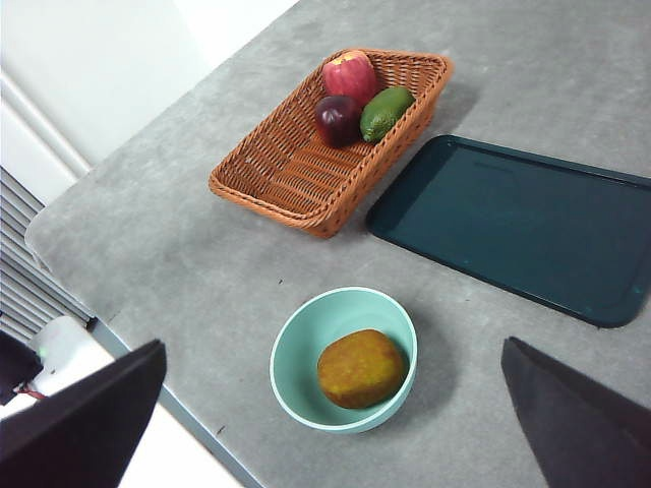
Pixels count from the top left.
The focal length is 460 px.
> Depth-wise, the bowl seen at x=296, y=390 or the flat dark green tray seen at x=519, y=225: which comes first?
Going with the bowl.
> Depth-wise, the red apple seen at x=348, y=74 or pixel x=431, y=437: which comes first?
Going with pixel x=431, y=437.
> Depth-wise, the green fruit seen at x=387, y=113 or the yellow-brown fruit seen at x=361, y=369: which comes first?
Going with the yellow-brown fruit.
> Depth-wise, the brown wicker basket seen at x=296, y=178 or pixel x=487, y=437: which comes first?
Going with pixel x=487, y=437.
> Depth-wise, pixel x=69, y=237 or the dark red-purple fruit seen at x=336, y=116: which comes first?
Going with the dark red-purple fruit seen at x=336, y=116.
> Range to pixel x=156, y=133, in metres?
The depth is 0.797 m.
